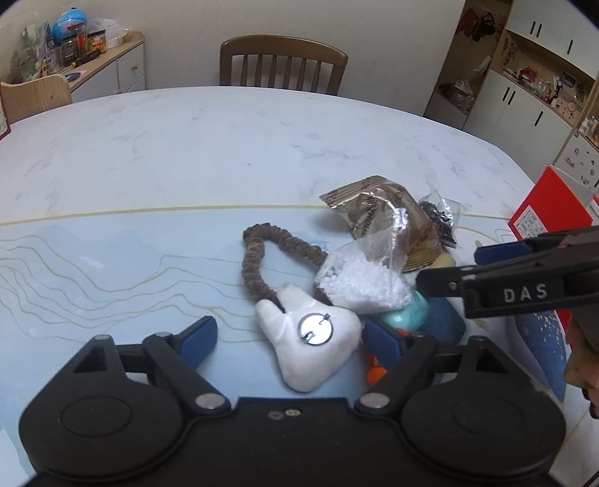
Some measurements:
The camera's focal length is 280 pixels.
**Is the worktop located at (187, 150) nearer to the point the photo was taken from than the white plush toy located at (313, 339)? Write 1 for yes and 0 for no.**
0

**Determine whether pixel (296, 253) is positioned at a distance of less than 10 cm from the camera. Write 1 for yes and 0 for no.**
0

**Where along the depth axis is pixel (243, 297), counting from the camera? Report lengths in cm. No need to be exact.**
16 cm

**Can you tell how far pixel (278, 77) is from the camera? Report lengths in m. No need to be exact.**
0.83 m

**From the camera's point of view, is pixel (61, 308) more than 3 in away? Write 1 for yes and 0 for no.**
1

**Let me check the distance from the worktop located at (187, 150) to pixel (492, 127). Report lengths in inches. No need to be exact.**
92 in

